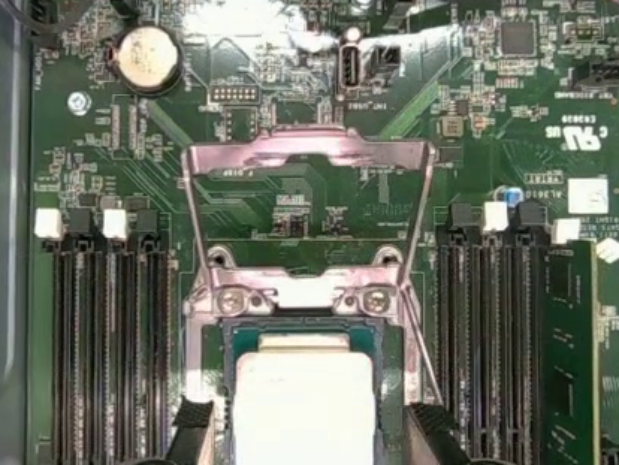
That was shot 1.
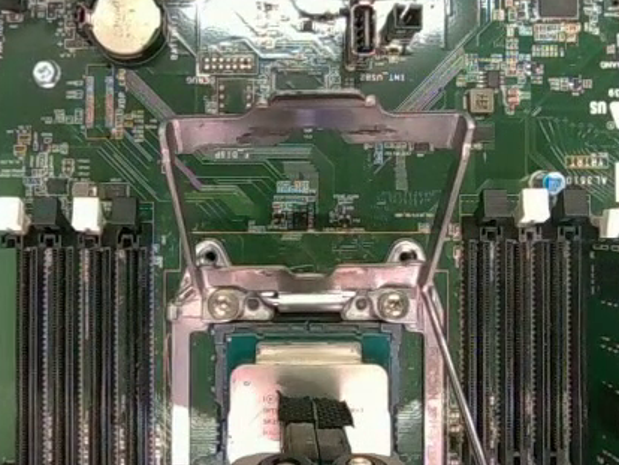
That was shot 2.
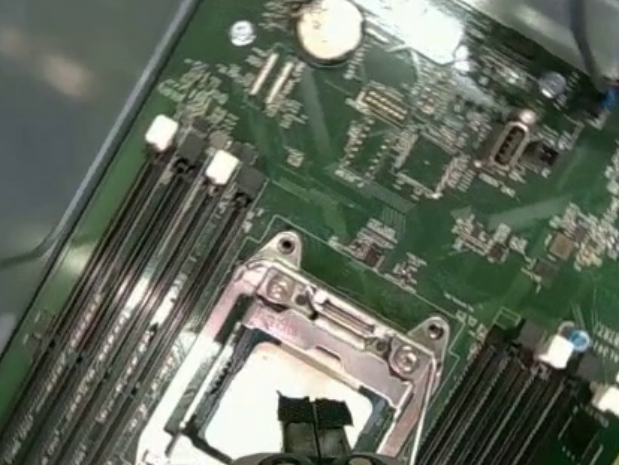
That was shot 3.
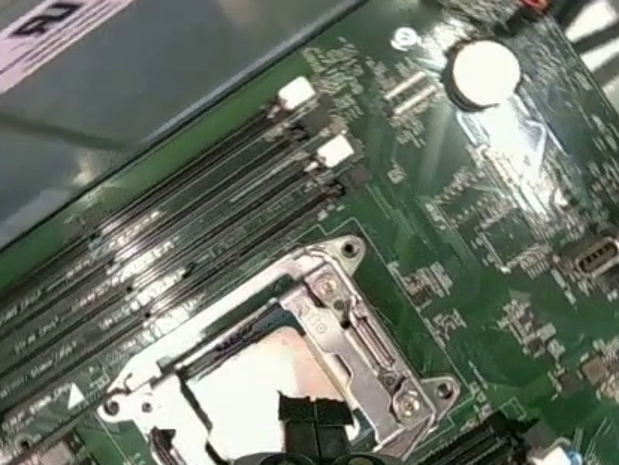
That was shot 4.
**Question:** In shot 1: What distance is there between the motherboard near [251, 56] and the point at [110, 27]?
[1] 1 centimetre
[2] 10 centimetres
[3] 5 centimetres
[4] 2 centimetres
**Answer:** 3

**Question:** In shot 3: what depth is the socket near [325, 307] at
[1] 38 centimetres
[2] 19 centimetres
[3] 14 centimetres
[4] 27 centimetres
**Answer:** 2

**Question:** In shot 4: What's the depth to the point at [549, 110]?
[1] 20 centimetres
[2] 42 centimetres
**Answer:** 1

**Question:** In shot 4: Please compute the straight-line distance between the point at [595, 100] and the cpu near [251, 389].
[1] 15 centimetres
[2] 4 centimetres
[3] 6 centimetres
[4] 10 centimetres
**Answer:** 1

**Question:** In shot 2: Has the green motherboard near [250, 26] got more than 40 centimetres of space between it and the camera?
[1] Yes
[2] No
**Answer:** 2

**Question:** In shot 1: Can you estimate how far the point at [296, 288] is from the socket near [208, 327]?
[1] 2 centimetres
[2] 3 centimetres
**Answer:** 2

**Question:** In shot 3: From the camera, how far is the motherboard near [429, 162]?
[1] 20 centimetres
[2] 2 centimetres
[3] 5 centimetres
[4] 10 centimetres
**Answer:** 1

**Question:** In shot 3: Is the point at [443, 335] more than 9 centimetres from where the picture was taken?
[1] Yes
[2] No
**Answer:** 1

